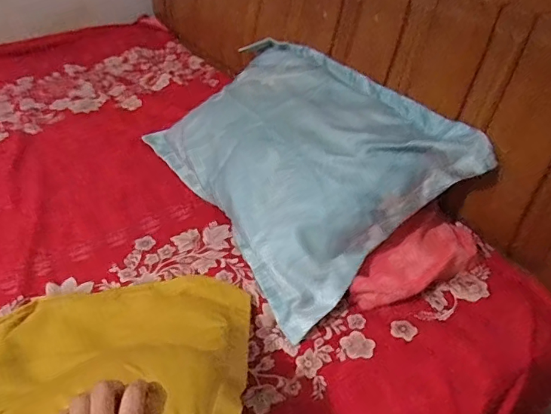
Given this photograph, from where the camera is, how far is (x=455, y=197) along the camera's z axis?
0.916 metres

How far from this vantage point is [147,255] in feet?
2.993

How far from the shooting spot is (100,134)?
4.063 feet

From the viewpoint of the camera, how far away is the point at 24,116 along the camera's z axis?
1297mm

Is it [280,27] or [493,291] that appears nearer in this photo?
[493,291]

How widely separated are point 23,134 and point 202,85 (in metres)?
0.523

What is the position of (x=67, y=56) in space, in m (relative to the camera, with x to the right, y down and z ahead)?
(-0.724, -0.522, 1.598)

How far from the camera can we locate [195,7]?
60.78 inches

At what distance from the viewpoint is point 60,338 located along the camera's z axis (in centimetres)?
73.3

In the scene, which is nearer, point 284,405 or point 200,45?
point 284,405

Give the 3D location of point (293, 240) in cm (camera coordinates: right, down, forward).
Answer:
(3.1, 5.9, 81.4)

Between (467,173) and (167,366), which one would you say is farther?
(467,173)

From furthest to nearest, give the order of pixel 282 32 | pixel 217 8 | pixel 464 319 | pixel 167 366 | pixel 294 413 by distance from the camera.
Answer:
pixel 217 8
pixel 282 32
pixel 464 319
pixel 294 413
pixel 167 366

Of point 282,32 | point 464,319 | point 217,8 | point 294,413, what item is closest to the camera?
point 294,413

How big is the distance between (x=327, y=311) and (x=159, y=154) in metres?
0.643

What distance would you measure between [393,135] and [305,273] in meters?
0.311

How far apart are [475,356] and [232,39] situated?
1.101m

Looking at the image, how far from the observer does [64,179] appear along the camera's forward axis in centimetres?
108.0

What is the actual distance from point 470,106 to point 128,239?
0.710 m

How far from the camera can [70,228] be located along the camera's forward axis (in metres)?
0.959

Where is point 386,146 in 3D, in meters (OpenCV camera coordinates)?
(0.198, -0.107, 0.817)

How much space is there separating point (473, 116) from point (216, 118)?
1.765 feet

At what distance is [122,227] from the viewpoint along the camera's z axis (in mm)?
969
